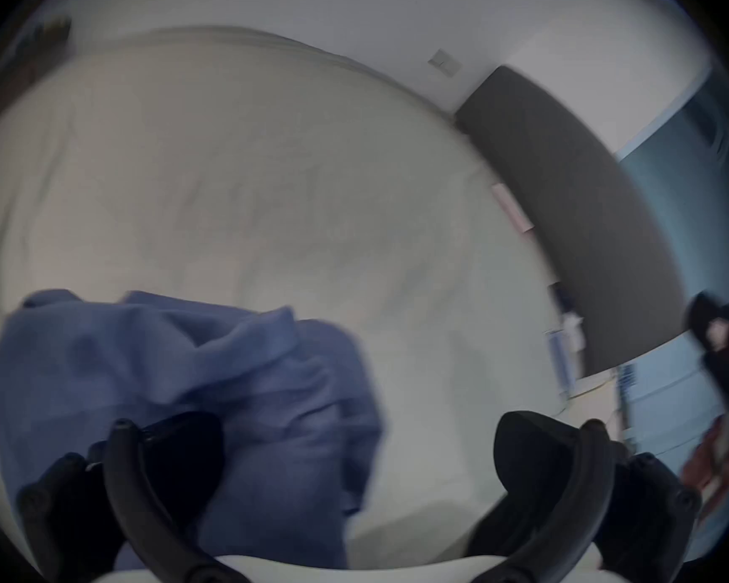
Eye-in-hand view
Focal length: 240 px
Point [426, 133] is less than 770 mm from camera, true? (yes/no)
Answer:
yes
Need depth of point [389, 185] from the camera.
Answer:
about 317 mm
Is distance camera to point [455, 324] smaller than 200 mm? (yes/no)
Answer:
no
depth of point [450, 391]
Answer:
about 224 mm
